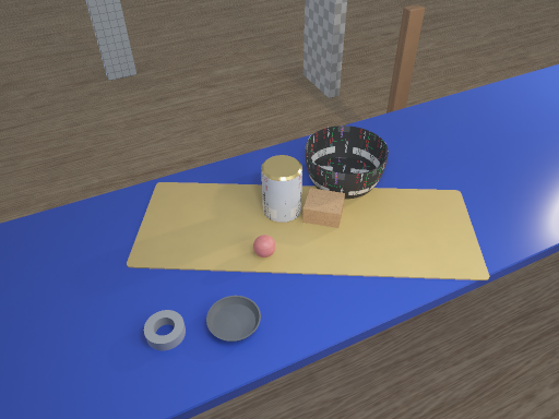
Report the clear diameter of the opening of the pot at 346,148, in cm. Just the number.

16.3

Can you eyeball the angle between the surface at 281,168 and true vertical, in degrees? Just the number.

90

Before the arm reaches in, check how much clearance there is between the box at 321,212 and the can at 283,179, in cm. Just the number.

0.9

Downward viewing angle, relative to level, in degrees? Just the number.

43

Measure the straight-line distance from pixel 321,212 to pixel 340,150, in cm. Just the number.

22.1

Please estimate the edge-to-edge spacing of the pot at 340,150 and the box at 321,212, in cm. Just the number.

1.0

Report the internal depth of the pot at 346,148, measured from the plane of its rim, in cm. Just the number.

7.1

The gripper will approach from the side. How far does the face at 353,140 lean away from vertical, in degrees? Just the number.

8

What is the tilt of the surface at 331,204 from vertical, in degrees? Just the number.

90

